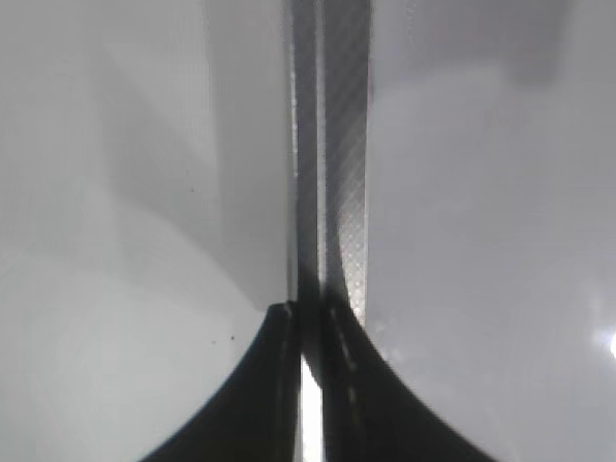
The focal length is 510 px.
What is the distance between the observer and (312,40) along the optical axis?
10.0 cm

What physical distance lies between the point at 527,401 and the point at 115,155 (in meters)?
0.124

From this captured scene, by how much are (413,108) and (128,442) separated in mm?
112

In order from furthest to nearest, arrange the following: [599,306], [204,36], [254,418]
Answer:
[599,306]
[204,36]
[254,418]

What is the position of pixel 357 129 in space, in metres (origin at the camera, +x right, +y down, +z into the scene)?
(0.010, -0.021, 0.106)

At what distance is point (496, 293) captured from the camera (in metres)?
0.127

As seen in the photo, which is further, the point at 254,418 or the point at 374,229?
the point at 374,229

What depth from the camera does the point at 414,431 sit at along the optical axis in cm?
7.2

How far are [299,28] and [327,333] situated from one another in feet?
0.200

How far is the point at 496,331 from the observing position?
133 millimetres

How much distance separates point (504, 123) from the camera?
115mm

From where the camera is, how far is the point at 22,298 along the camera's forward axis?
119 mm

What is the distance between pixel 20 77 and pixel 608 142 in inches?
5.06

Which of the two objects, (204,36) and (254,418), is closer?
(254,418)

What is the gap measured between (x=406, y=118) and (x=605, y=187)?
2.08 inches

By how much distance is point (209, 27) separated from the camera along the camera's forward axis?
10.2 cm

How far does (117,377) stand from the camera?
0.130 meters

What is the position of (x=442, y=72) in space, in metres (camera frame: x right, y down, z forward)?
(0.029, -0.034, 0.109)

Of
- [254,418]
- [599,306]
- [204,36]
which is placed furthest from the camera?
[599,306]

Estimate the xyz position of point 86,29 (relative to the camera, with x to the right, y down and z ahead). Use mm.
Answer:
(-44, -40, 99)

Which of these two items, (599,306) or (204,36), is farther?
(599,306)

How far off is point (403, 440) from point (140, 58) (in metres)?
0.085

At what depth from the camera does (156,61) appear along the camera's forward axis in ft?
0.338
